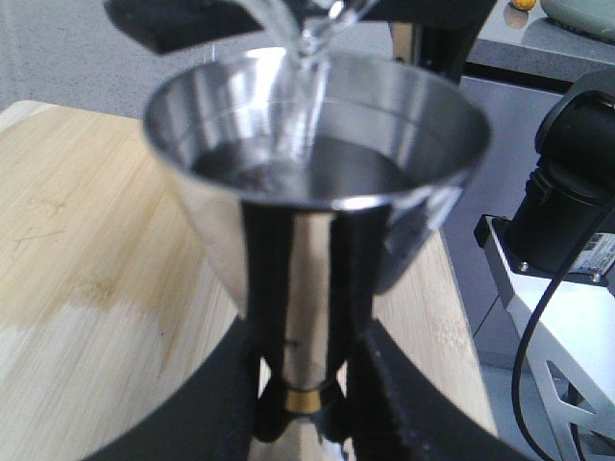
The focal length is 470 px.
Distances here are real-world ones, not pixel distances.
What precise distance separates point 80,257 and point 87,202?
0.139ft

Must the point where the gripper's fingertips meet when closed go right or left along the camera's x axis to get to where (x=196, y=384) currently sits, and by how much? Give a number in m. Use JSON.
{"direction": "left", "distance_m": 0.018}

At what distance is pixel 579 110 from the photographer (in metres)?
0.383

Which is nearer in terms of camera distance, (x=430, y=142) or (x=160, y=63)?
(x=430, y=142)

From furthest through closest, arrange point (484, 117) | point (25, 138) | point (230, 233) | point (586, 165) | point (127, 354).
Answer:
point (586, 165)
point (25, 138)
point (127, 354)
point (484, 117)
point (230, 233)

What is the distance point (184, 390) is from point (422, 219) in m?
0.048

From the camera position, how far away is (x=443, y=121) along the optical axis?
0.093m

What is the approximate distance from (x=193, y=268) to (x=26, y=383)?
0.079m

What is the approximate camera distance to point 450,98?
0.092 meters

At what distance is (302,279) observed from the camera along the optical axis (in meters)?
0.066

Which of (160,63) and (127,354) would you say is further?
(160,63)

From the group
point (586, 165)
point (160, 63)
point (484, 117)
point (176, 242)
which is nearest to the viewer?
point (484, 117)

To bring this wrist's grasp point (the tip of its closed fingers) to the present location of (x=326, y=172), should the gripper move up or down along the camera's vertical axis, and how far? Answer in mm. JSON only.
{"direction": "up", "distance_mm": 42}

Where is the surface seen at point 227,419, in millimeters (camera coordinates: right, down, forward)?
(-12, 31, 71)

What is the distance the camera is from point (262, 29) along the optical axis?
85 mm

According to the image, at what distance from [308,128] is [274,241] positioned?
50mm

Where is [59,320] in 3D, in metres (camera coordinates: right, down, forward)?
(-0.099, 0.043, 0.190)

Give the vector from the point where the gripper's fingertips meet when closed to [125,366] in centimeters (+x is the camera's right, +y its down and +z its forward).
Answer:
(-6.8, 2.5, 6.2)

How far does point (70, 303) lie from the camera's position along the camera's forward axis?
19.7cm

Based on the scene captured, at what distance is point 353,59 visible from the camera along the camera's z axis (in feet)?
0.326

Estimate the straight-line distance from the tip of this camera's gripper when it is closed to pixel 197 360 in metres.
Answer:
0.085

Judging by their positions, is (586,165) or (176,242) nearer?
(176,242)

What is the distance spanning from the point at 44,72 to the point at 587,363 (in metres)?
0.512

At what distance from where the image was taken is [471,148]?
83mm

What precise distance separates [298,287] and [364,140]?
49 mm

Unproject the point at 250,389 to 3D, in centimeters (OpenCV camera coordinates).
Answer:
(-1.1, 3.5, 9.3)

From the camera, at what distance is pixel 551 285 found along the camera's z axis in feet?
1.344
